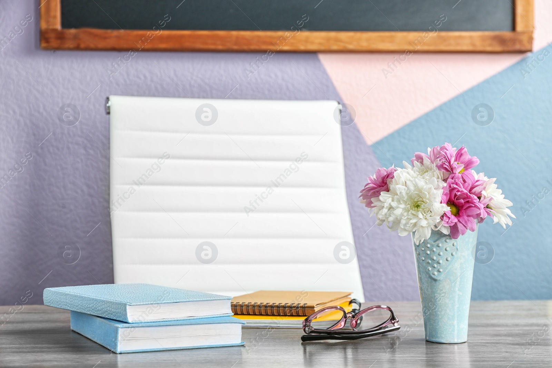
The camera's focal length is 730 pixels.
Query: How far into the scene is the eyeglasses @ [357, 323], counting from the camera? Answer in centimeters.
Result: approx. 107.7 cm
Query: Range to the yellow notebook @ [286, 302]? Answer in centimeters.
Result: approx. 110.0 cm
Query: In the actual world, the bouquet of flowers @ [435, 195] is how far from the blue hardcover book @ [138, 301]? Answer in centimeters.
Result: approx. 40.3 cm
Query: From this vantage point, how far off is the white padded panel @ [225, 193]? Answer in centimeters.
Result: approx. 159.0 cm
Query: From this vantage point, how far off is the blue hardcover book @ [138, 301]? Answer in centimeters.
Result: approx. 91.3 cm
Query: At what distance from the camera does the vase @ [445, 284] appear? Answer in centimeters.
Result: approx. 98.0 cm
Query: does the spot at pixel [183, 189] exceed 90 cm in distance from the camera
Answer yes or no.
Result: yes
